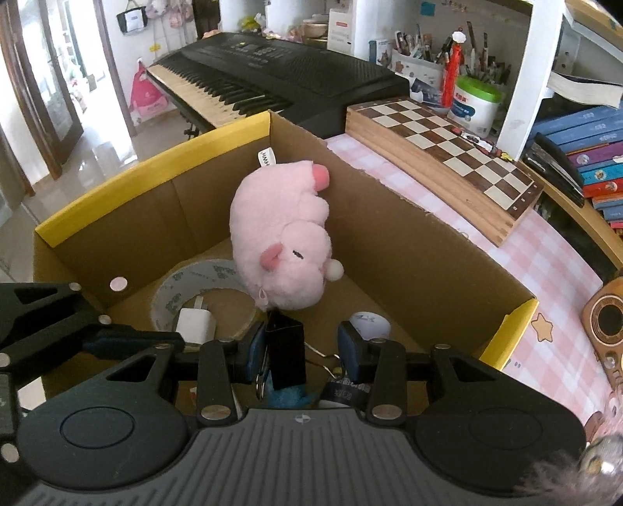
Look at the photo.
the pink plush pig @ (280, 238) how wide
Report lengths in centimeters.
Best guess: 6.0 centimeters.
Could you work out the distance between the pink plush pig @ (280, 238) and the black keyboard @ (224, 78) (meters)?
I get 0.599 meters.
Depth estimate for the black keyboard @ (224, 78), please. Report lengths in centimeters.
Roughly 57.1 centimeters from the viewpoint.
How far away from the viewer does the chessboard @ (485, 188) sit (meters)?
About 0.277 meters from the camera.
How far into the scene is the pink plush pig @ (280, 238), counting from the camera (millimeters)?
169 millimeters from the camera.
